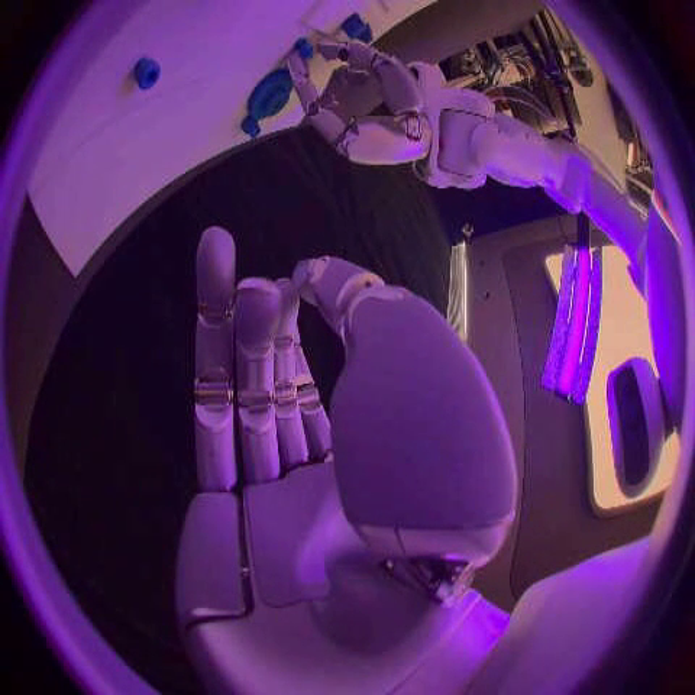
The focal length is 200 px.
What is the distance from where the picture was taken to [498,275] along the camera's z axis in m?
1.656
